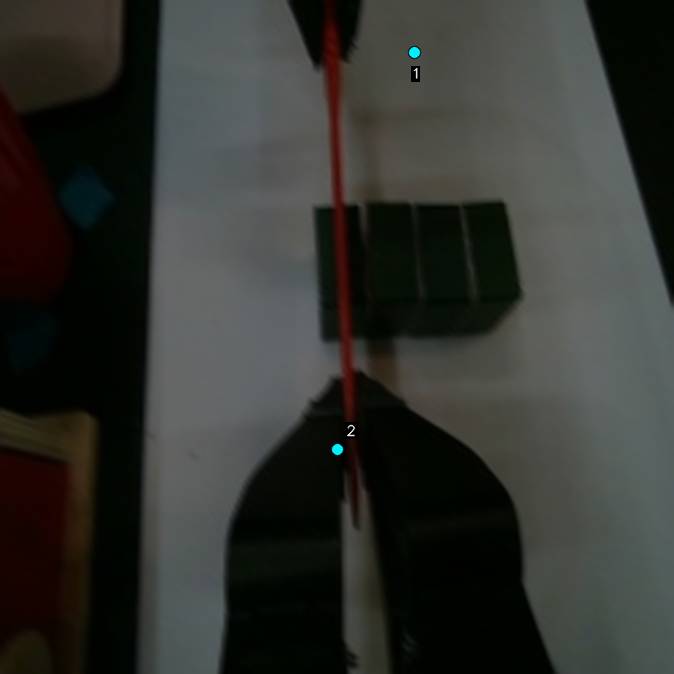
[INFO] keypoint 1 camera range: 0.230 metres
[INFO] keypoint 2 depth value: 0.095 metres
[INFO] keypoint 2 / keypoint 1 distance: 0.199 metres
